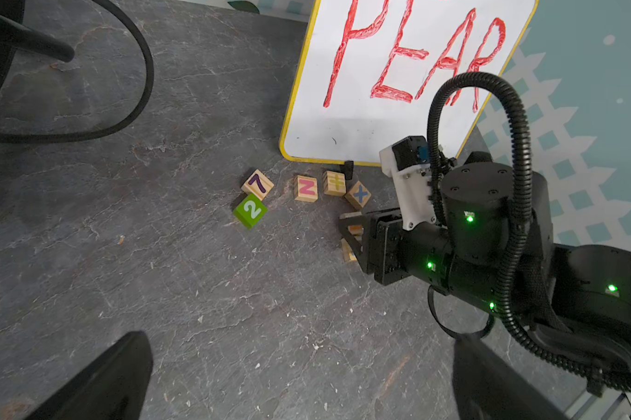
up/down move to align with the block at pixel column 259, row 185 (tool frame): Down: 10cm.
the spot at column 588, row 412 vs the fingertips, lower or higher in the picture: Lower.
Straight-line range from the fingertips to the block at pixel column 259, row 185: 30cm.
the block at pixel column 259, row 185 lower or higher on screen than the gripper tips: Higher.
